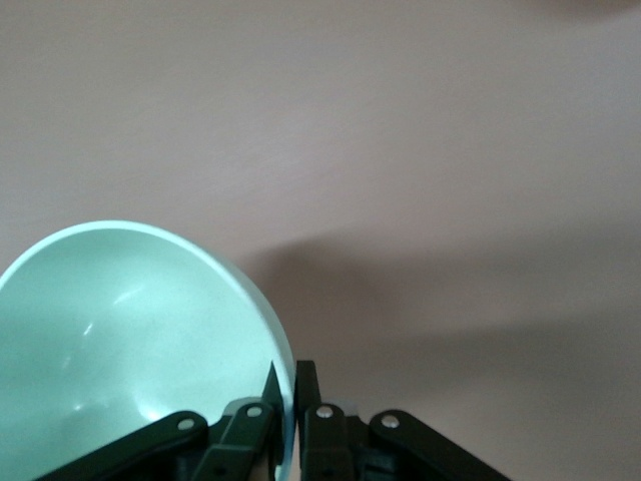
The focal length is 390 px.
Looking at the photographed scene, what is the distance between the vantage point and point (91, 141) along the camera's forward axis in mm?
283

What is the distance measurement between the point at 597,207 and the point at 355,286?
0.505ft

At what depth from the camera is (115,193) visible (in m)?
0.283

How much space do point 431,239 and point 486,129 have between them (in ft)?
0.246

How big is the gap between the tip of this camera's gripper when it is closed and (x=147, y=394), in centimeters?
7.7

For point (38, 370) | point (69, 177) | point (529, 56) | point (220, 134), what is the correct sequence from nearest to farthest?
point (38, 370), point (529, 56), point (220, 134), point (69, 177)

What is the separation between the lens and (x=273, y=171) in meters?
0.261

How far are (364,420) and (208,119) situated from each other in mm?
233

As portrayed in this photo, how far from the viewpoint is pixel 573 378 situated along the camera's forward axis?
0.241m

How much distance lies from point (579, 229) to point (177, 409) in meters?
0.245

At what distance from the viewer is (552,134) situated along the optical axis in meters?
0.230

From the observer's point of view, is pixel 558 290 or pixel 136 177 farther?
pixel 136 177

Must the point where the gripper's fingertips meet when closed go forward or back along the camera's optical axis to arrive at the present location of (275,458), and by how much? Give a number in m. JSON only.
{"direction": "back", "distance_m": 0.041}

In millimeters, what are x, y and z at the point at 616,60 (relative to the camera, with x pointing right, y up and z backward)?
(169, 104, -221)

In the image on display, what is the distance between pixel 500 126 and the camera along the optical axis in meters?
0.235

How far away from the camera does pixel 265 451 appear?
0.109 m

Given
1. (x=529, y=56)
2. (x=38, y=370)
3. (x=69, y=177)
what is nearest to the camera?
(x=38, y=370)

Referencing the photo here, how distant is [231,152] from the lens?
0.265m

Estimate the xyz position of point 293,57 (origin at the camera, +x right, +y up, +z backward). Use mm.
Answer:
(-19, 120, -252)

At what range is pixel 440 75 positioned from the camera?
23.8cm

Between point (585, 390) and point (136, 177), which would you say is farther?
point (136, 177)

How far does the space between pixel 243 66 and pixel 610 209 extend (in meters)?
0.246

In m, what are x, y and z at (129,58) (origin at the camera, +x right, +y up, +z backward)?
(-0.137, 0.130, -0.271)

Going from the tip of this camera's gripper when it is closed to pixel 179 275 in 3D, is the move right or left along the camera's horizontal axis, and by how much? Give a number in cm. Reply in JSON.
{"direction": "left", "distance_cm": 5.3}

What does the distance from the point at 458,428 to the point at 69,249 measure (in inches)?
9.78

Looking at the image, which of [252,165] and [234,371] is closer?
[234,371]

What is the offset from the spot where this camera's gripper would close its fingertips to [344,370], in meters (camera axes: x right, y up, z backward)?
(0.025, -0.028, -0.102)
